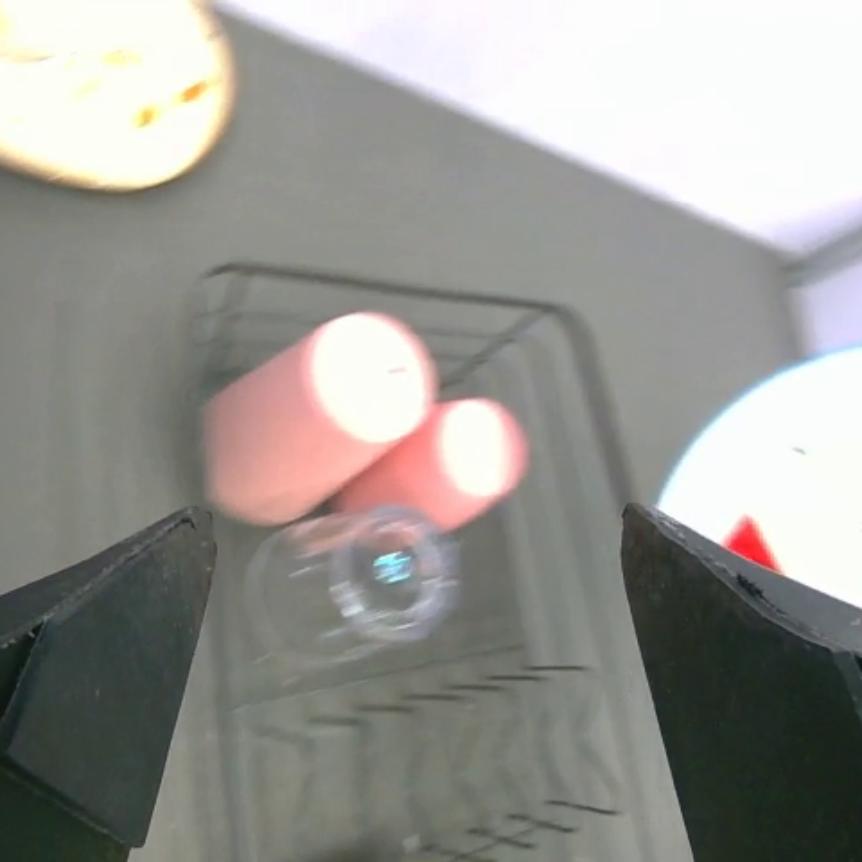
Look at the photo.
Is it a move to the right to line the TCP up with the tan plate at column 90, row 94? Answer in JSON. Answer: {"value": false}
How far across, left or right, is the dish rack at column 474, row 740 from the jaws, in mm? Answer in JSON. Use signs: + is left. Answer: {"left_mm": -41}
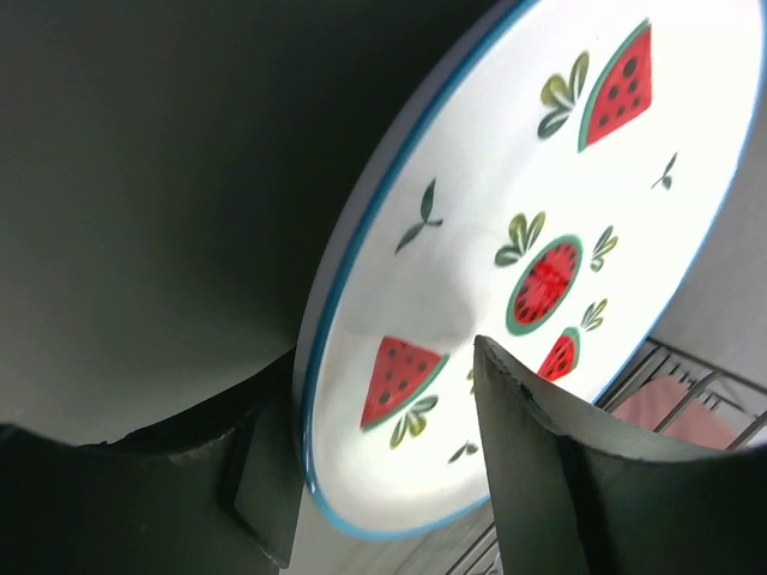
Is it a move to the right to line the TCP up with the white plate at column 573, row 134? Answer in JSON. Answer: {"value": true}
